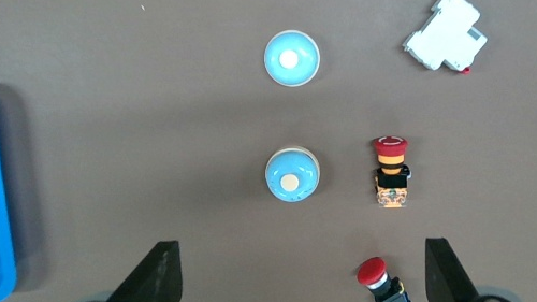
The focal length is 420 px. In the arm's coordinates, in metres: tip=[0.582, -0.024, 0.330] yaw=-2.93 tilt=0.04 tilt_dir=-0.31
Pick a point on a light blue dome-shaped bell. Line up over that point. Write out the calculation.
Light blue dome-shaped bell: pixel (292, 169)
Going straight down, the gripper lands at: (329, 119)
Offset right in the picture ≈ -0.041 m
Offset up in the picture ≈ -0.052 m
Picture right, in the arm's axes = (cos(yaw), sin(yaw)) = (cos(-2.93), sin(-2.93)) = (-0.978, -0.210)
Picture up, in the arm's axes = (-sin(yaw), cos(yaw)) = (0.210, -0.978)
Move = offset right × picture right + offset up × picture up = -0.041 × (-0.978, -0.210) + (-0.052) × (0.210, -0.978) = (0.029, 0.059) m
Goal = tip + move = (0.582, -0.024) + (0.029, 0.059) = (0.611, 0.035) m
Length of the move = √(0.029² + 0.059²) = 0.066 m
Lined up before the move (within 0.02 m)? 0.066 ≥ 0.02, so no
